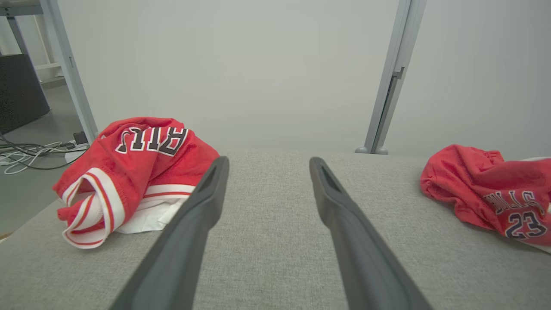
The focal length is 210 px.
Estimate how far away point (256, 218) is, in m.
0.25
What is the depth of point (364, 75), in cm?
59.7
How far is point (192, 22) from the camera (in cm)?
56.4
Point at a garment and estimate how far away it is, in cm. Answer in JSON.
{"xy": [134, 175], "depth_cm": 20.6}
